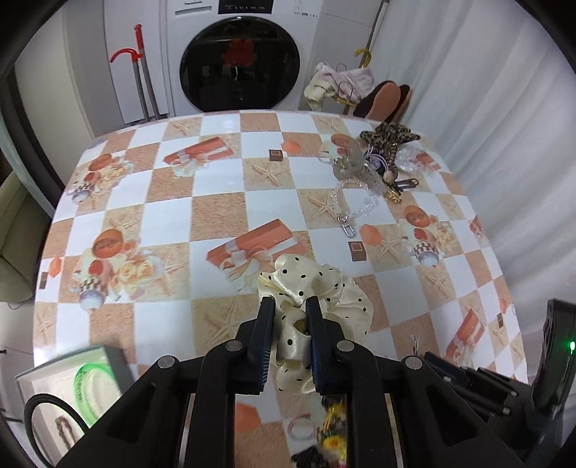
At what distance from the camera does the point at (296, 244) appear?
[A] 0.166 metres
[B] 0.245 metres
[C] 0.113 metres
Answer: [B] 0.245 metres
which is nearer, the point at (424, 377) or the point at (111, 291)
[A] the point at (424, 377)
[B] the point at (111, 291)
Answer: [A] the point at (424, 377)
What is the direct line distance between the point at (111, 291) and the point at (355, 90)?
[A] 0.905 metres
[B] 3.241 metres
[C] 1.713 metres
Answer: [A] 0.905 metres
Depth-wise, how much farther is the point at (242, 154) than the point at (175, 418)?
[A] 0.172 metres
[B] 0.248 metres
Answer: [B] 0.248 metres
